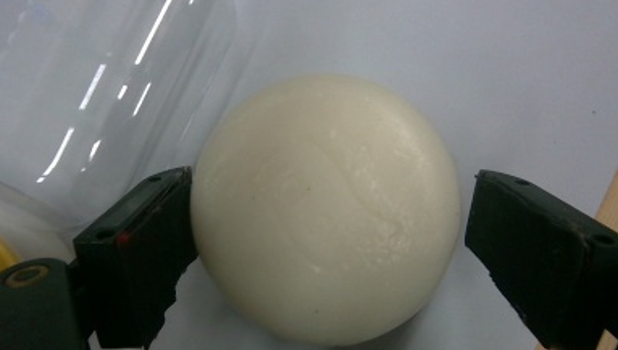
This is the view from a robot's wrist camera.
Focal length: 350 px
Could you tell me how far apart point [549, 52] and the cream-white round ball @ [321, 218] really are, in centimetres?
10.0 centimetres.
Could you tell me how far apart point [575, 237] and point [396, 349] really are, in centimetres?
7.1 centimetres.
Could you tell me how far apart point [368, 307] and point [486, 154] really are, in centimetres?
7.0 centimetres.
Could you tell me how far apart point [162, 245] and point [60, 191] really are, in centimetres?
6.7 centimetres.
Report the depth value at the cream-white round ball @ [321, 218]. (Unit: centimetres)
7.8 centimetres.
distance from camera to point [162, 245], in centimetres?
7.3 centimetres.
